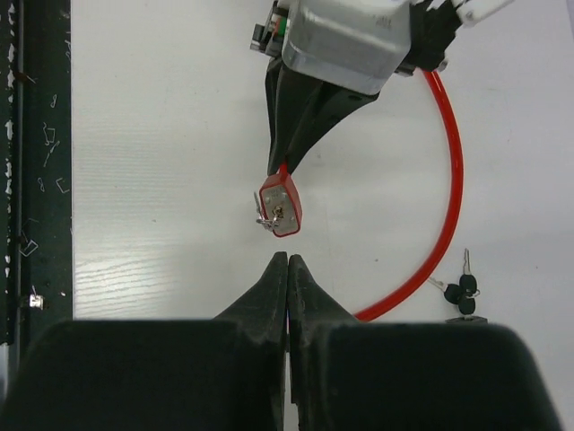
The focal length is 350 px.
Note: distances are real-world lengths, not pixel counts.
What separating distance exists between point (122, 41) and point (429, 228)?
0.381 meters

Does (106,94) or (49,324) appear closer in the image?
(49,324)

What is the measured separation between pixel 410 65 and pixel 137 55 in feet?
0.976

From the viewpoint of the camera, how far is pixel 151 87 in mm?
337

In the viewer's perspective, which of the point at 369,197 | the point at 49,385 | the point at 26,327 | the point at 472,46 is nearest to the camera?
the point at 49,385

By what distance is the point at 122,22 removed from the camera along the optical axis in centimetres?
33.8

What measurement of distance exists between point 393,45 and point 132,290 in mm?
284

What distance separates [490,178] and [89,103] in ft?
1.532

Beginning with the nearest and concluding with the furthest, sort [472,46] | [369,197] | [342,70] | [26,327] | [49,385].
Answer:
[49,385], [342,70], [26,327], [369,197], [472,46]

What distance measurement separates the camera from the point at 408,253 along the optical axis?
0.399m

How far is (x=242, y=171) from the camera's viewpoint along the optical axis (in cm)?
35.3

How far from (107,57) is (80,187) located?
0.127 m

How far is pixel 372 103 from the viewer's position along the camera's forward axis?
41.3cm

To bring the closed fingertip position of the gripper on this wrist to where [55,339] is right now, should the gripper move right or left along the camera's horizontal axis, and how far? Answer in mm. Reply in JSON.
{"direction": "left", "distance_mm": 22}

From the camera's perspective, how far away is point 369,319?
0.363 meters

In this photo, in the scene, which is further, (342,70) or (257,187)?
(257,187)

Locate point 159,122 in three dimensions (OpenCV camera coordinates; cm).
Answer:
(-12.6, -9.3, 33.5)

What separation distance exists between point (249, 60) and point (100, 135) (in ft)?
0.555

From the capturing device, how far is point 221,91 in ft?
1.176

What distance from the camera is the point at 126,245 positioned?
0.311 m

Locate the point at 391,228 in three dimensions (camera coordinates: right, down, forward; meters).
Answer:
(0.114, 0.010, 0.397)

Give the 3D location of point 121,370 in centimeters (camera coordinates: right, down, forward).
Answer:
(-1.5, 1.4, 3.2)

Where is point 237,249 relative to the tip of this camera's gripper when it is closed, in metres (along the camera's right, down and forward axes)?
(-0.051, 0.010, 0.191)

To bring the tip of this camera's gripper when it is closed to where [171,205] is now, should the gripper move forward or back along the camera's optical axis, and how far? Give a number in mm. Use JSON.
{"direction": "forward", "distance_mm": 178}

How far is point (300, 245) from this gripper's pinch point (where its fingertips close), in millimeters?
212

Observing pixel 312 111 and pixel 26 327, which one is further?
pixel 26 327

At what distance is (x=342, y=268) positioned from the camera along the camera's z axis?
0.371 metres
